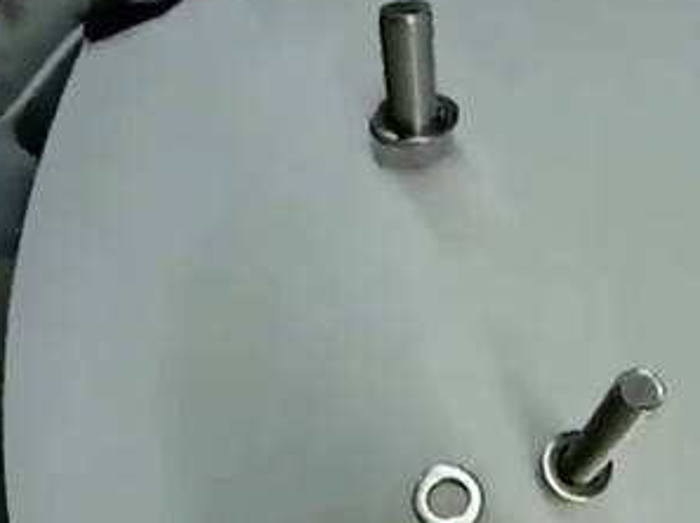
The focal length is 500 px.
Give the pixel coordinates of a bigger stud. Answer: (411, 81)
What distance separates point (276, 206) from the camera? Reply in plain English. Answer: Seen from the camera, point (276, 206) lies at a depth of 20.3 centimeters.
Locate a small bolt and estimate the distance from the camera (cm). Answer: (602, 434), 8.4 centimeters
